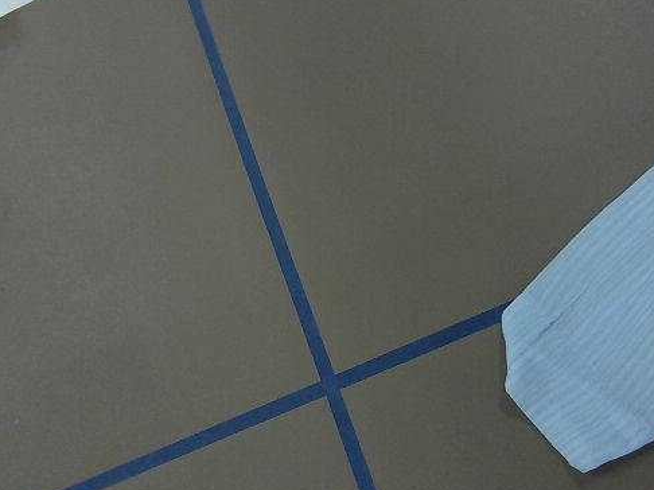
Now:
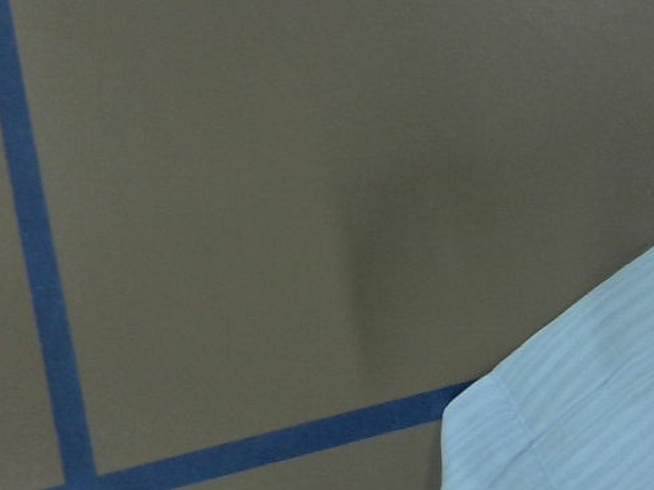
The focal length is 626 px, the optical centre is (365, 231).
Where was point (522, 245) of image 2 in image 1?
[526, 228]
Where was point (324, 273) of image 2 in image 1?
[427, 260]
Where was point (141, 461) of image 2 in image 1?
[356, 364]
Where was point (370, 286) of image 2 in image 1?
[451, 262]
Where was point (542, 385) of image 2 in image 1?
[551, 295]
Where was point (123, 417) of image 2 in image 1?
[344, 344]
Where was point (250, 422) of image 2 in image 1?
[405, 337]
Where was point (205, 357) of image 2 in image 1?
[377, 309]
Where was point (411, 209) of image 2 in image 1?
[464, 221]
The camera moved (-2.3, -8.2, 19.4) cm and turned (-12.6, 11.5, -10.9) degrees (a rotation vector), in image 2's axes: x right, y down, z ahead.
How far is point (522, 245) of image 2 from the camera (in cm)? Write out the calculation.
Match in image 1: (526, 228)
Lens distortion: small
Without the rotation = (526, 228) rotated by (12.6, -11.5, 10.9) degrees = (410, 109)
Disparity in y = 109 - 245 = -136 px
Pixels from centre = 109 - 231 = -122 px
Depth = (focal length * move down - pixels from centre * move ahead) / disparity = (626 * (-8.2) - (-122) * 19.4) / (-136) = (-5133.2 - (-2366.8)) / (-136) = -2766.4 / (-136) = 20.3 cm
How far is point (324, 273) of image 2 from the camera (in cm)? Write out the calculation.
Match in image 1: (427, 260)
Lens distortion: small
Without the rotation = (427, 260) rotated by (12.6, -11.5, 10.9) degrees = (308, 121)
Disparity in y = 121 - 273 = -152 px
Pixels from centre = 121 - 231 = -110 px
Depth = (focal length * move down - pixels from centre * move ahead) / disparity = (626 * (-8.2) - (-110) * 19.4) / (-152) = (-5133.2 - (-2134)) / (-152) = -2999.2 / (-152) = 19.7 cm
